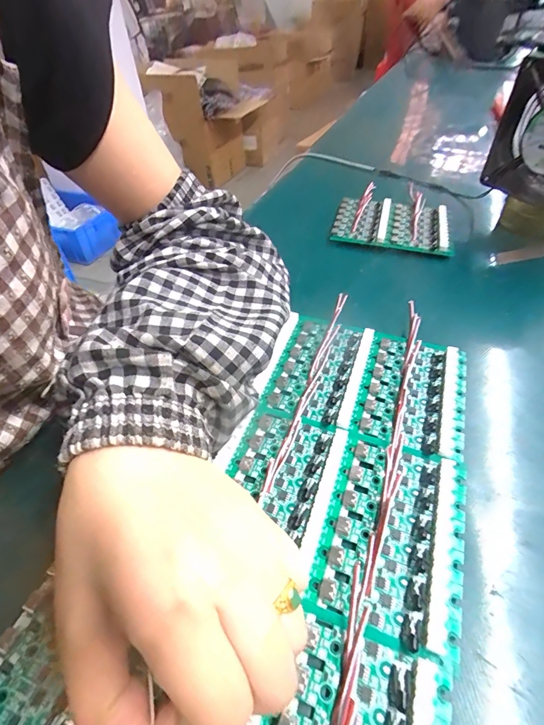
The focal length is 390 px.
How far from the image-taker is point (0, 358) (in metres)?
0.207

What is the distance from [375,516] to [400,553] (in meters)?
0.021

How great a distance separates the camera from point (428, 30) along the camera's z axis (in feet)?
4.001

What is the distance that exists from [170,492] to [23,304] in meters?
0.137

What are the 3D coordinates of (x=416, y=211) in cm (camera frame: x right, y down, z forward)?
(16.2, -16.9, 43.3)

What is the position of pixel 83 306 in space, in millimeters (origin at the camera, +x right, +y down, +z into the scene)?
(-156, -46, 319)

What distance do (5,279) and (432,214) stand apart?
415 mm

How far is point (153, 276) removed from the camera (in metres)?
0.240

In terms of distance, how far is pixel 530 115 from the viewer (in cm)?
39.6

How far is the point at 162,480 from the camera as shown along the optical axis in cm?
15.9

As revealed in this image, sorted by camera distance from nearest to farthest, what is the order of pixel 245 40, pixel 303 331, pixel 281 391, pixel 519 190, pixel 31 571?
pixel 31 571, pixel 281 391, pixel 303 331, pixel 519 190, pixel 245 40

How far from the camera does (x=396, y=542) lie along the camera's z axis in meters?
0.200

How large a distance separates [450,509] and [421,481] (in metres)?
0.020

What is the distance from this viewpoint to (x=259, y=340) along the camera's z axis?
0.219m

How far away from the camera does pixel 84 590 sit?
14.0 cm

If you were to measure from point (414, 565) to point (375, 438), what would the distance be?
0.074 meters

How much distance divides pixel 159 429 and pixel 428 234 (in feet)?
1.182

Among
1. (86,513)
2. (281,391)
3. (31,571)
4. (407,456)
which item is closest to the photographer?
(86,513)

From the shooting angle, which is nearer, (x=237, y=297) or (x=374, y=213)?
(x=237, y=297)

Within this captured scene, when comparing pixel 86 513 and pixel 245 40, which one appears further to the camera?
pixel 245 40

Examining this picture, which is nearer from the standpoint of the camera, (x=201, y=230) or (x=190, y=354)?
(x=190, y=354)

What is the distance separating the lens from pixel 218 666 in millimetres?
125

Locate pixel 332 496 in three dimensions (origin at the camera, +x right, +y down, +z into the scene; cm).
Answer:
(3.4, 7.6, 21.9)
